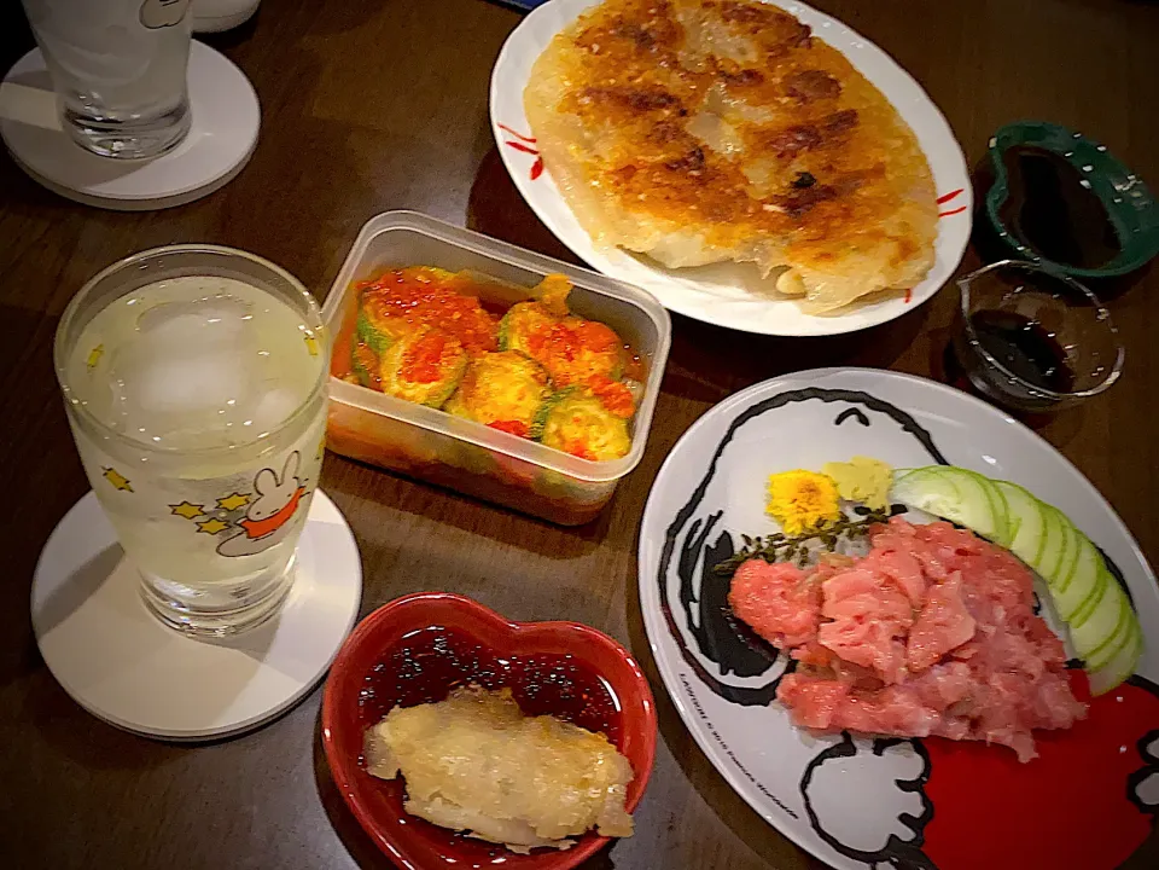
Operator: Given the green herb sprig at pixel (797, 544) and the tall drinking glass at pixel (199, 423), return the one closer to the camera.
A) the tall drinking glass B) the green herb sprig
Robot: A) the tall drinking glass
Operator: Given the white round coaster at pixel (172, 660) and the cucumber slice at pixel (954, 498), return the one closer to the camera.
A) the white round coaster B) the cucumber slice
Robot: A) the white round coaster
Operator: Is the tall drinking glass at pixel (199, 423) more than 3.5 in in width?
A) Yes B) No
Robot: B) No
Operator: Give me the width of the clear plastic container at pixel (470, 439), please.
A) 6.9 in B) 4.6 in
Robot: B) 4.6 in
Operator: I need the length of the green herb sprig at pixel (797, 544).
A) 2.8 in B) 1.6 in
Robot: A) 2.8 in
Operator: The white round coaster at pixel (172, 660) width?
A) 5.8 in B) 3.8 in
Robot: B) 3.8 in
